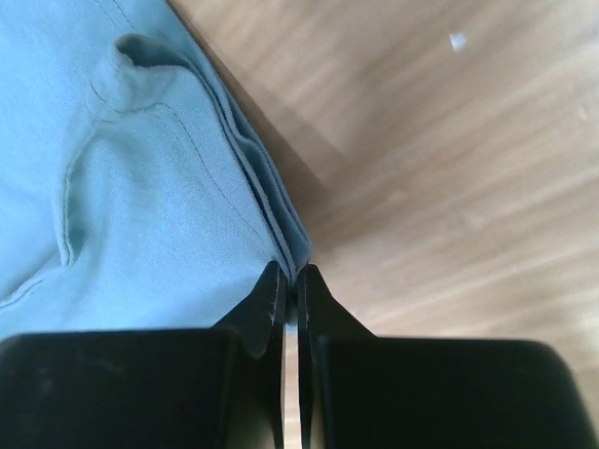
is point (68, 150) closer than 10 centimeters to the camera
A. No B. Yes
A.

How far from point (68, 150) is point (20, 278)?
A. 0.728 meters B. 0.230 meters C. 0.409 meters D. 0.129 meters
D.

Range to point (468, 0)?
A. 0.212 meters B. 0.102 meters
B.

